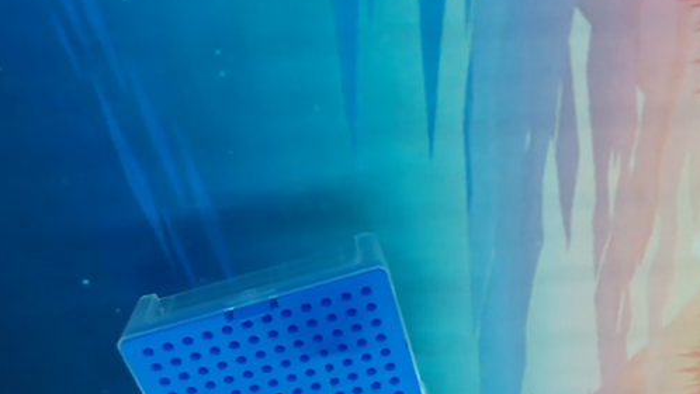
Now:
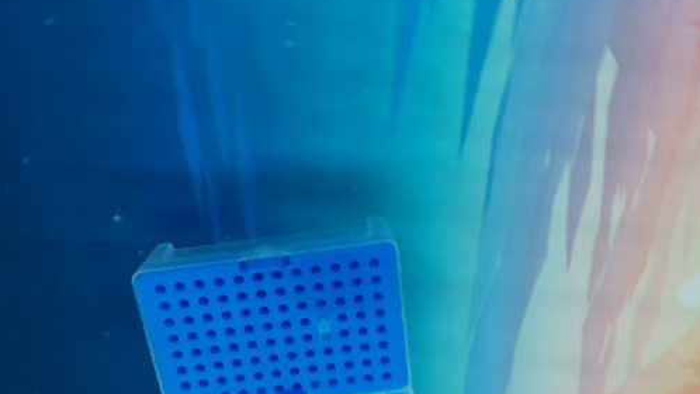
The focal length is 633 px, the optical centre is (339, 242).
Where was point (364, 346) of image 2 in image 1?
[370, 371]
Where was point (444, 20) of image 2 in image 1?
[387, 15]
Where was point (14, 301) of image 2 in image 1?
[11, 377]
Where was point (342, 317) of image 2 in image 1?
[342, 347]
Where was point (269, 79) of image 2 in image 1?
[210, 115]
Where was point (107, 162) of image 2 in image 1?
[64, 230]
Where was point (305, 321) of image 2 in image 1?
[305, 357]
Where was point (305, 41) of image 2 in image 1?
[240, 68]
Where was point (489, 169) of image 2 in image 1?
[467, 162]
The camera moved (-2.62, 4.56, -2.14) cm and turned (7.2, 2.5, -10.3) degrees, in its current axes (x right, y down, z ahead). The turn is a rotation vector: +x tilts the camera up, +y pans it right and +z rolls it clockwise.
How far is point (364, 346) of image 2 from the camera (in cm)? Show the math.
In image 1: (370, 371)
Lens distortion: small
With the camera's turn undone = (370, 371) rotated by (-7.2, -2.5, 10.3) degrees = (311, 457)
Shift in y = 457 − 346 = 111 px
Pixels from centre = 457 − 242 = 215 px
Depth = (focal length × move down − pixels from centre × move ahead) ÷ shift = (633 × 4.56 − 215 × (-2.14)) ÷ 111 = (2886.48 − (-460.1)) ÷ 111 = 3346.58 ÷ 111 = 30.1 cm
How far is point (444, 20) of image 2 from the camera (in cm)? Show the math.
In image 1: (387, 15)
Lens distortion: small
With the camera's turn undone = (387, 15) rotated by (-7.2, -2.5, 10.3) degrees = (390, 111)
Shift in y = 111 − 20 = 91 px
Pixels from centre = 111 − 242 = -131 px
Depth = (focal length × move down − pixels from centre × move ahead) ÷ shift = (633 × 4.56 − (-131) × (-2.14)) ÷ 91 = (2886.48 − 280.34) ÷ 91 = 2606.14 ÷ 91 = 28.6 cm
